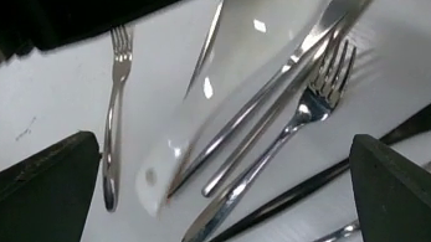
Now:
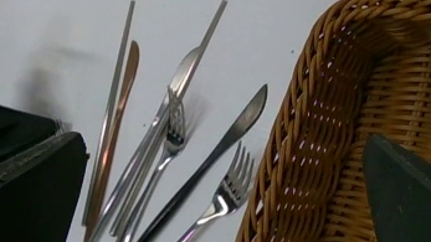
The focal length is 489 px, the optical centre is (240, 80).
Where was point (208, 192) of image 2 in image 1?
hidden
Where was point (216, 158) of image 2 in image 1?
[388, 146]
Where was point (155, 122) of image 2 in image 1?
[287, 67]
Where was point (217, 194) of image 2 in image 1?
hidden
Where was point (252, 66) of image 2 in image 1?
out of view
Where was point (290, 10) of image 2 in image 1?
out of view
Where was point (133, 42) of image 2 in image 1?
out of view
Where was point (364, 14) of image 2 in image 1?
out of view
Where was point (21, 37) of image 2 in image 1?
out of view
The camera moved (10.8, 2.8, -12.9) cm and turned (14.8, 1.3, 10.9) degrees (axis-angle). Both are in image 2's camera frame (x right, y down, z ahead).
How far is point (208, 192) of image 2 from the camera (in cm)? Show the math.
In image 1: hidden, so can't triangulate
Depth ≈ 38.2 cm
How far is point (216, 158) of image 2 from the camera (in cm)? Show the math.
In image 1: (388, 146)
Lens distortion: small
Corrected for the turn = (388, 146) rotated by (-14.8, -1.3, -10.9) degrees = (408, 250)
Parallax in x = 408 - 216 = 192 px
Pixels from centre = 408 - 240 = 168 px
Depth = (focal length * move right - pixels from centre * move ahead) / parallax = (489 * 10.8 - 168 * (-12.9)) / 192 = (5281.2 - (-2167.2)) / 192 = 7448.4 / 192 = 38.8 cm
